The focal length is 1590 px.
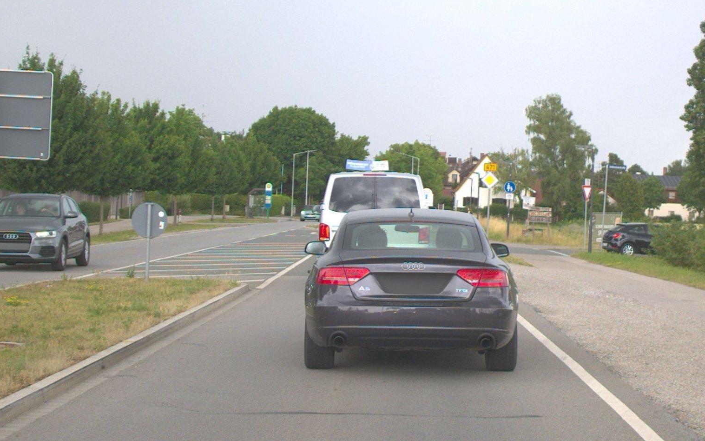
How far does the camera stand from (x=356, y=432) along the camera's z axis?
1022 centimetres

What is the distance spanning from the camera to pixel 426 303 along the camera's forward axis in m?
12.7

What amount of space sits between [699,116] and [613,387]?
60122 millimetres

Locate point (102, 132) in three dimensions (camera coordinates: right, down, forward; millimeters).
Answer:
(-9962, -3478, 63335)

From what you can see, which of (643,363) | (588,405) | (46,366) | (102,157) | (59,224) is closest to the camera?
(588,405)

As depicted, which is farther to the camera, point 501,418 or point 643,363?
point 643,363

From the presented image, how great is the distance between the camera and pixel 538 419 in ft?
35.7

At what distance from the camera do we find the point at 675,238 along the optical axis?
5550cm

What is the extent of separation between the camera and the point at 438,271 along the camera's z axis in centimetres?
1261

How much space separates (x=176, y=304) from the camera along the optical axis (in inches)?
810

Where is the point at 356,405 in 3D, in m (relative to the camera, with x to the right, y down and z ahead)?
(0.03, 1.33, 11.55)

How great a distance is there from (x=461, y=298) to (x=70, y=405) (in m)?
3.22

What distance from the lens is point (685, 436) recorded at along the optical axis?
33.7 feet

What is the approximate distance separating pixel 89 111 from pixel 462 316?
52.1 m

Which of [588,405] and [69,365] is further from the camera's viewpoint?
[69,365]

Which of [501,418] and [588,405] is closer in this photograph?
[501,418]

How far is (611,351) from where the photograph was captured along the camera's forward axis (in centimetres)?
1702

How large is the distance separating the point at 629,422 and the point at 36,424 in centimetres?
398

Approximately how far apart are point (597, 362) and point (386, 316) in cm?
323

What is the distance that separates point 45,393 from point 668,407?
473 cm

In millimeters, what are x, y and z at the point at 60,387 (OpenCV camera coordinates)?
(-2138, 1214, 11688)

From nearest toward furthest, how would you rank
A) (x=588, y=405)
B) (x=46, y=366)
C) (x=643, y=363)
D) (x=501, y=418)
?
(x=501, y=418) → (x=588, y=405) → (x=46, y=366) → (x=643, y=363)

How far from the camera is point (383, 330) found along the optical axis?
12.6 meters
